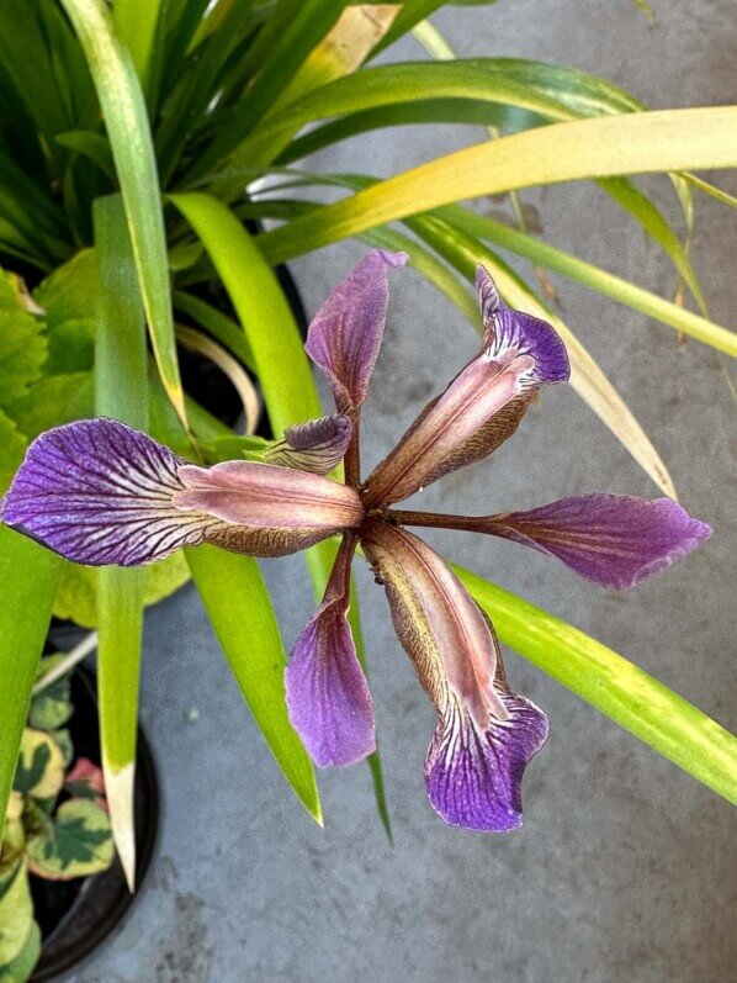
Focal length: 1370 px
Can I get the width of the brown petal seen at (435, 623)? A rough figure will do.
0.01 m.
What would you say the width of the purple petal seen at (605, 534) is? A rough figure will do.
0.01 m.
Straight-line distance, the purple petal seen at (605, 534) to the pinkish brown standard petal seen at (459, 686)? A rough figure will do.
0.03 m.
